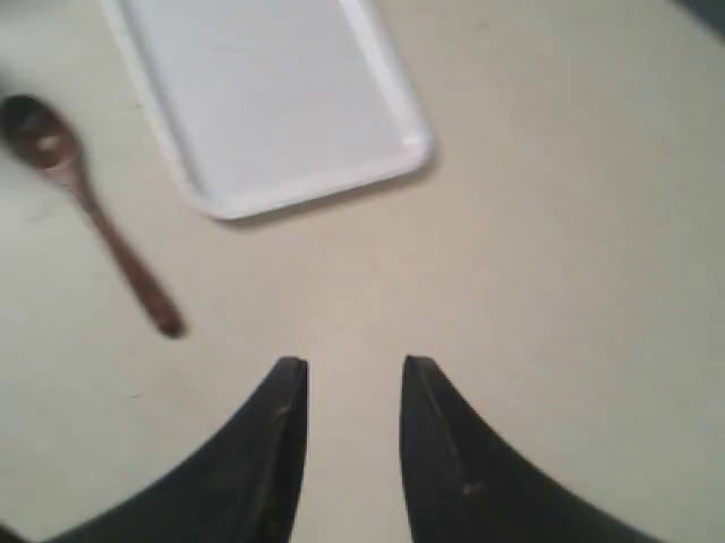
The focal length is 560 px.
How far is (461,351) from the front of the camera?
0.41 metres

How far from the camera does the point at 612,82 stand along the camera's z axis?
1.661ft

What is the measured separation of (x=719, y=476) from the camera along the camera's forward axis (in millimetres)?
444

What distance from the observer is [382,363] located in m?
0.40

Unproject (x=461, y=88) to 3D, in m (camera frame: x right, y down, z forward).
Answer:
(0.083, -0.133, 0.465)

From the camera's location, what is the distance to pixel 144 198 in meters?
0.38

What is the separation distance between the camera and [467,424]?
0.292ft

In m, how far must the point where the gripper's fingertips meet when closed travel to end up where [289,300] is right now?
0.28

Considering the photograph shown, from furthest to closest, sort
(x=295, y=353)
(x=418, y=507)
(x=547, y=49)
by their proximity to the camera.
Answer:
(x=547, y=49)
(x=295, y=353)
(x=418, y=507)

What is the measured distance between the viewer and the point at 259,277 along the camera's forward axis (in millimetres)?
391

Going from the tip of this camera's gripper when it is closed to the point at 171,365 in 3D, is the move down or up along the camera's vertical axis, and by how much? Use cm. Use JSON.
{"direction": "down", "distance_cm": 4.5}

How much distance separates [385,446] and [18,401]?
0.767 feet

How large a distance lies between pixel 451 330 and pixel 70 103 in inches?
12.31

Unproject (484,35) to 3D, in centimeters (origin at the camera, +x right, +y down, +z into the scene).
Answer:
(10.6, -18.3, 48.4)

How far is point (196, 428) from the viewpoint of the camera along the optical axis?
1.186 feet

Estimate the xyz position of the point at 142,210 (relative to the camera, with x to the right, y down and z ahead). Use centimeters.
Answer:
(-14.9, -2.6, 38.2)

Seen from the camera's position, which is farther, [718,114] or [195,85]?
[718,114]

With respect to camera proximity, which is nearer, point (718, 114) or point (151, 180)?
point (151, 180)

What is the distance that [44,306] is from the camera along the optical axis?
0.36 metres

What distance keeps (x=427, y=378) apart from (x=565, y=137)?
1.396 ft

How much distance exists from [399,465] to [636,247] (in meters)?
0.27

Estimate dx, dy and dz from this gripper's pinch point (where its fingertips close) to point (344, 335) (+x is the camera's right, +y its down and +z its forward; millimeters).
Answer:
(-11, 30, 276)

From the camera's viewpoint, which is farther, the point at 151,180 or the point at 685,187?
the point at 685,187

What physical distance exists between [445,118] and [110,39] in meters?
0.26

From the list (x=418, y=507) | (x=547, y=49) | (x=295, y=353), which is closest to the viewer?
(x=418, y=507)

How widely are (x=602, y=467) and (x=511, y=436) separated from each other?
0.250ft

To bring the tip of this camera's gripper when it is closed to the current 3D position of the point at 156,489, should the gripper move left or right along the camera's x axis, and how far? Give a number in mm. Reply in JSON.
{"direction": "left", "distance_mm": 24}
